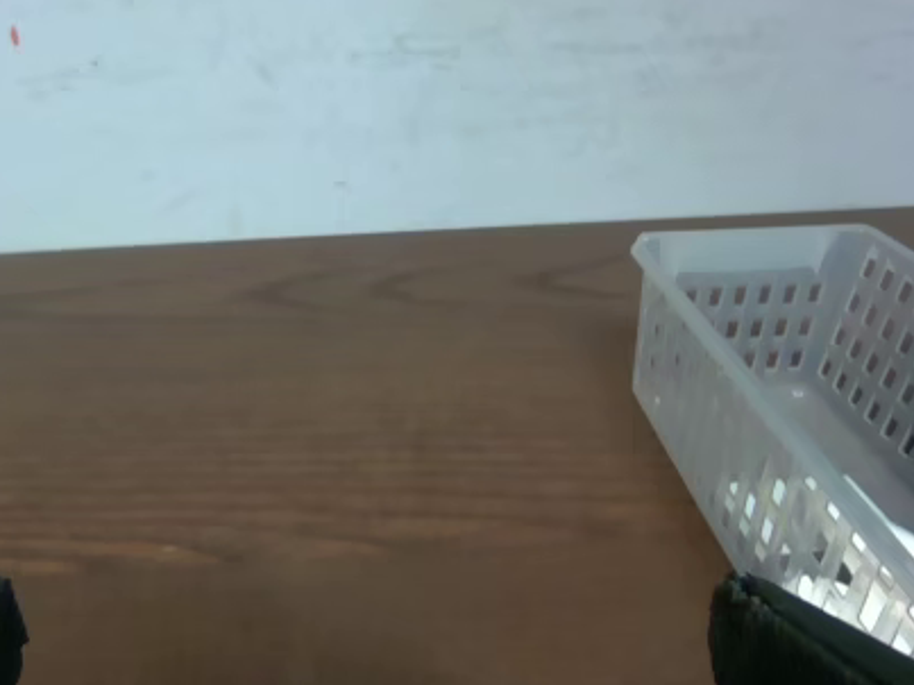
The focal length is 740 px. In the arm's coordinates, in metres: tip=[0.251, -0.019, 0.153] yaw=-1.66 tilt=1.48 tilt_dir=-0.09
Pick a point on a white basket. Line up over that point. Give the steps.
White basket: at (838, 373)
Where the gripper would land: below the image
Offset right in the image: about 0.256 m
Offset up in the image: about 0.264 m
Image right, in the arm's axes = (cos(yaw), sin(yaw)) = (cos(-1.66), sin(-1.66)) = (-0.089, -0.996)
Image up, in the arm's axes = (-sin(yaw), cos(yaw)) = (0.996, -0.089)
Move = offset right * image right + offset up * image up = 0.256 * (-0.089, -0.996) + 0.264 * (0.996, -0.089) = (0.240, -0.278) m
New position = tip + move = (0.251, -0.019) + (0.240, -0.278) = (0.491, -0.297) m
Distance to move = sqrt(0.240^2 + (-0.278)^2) = 0.367 m
Lined up already (within 0.02 m)? 0.367 >= 0.02, so no
